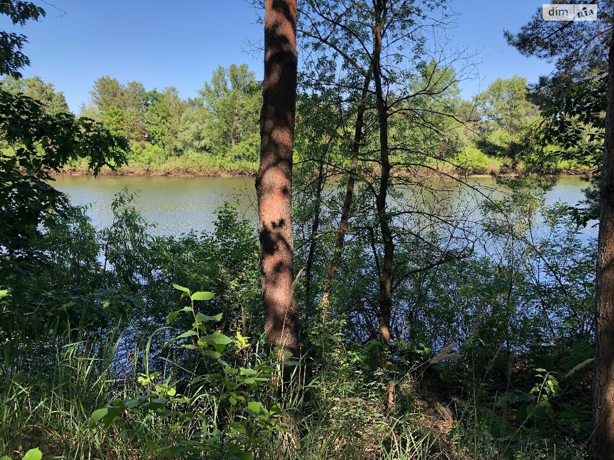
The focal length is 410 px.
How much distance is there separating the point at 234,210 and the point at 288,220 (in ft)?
16.4

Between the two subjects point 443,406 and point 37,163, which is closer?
point 37,163

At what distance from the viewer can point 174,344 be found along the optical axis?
7.07 meters

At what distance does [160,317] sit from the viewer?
770 cm

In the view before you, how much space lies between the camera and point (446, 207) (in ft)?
20.6

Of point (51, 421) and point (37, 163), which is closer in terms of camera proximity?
point (51, 421)

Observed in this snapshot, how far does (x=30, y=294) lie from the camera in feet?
9.91

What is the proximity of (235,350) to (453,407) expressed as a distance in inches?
137

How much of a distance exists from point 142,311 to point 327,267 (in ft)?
9.82

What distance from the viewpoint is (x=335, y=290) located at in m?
6.23

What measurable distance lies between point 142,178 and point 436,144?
30078 mm

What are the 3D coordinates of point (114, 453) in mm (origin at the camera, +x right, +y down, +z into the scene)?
(-769, 895, 1643)

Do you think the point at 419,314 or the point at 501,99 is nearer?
the point at 419,314

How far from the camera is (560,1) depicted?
652 cm

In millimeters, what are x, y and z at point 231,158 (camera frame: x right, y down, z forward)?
(-4183, -3969, 22922)

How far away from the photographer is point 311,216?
21.9 feet

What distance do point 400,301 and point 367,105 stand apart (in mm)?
3464

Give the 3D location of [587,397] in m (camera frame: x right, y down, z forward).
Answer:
(3.77, 2.25, 5.53)

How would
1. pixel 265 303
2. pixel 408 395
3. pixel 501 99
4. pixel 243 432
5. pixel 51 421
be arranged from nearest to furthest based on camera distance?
pixel 243 432 < pixel 51 421 < pixel 408 395 < pixel 265 303 < pixel 501 99

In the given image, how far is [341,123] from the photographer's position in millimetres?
6332

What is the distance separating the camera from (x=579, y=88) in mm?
5363

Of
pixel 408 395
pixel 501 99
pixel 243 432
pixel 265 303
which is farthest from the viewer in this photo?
pixel 501 99

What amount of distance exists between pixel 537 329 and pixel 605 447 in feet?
11.4
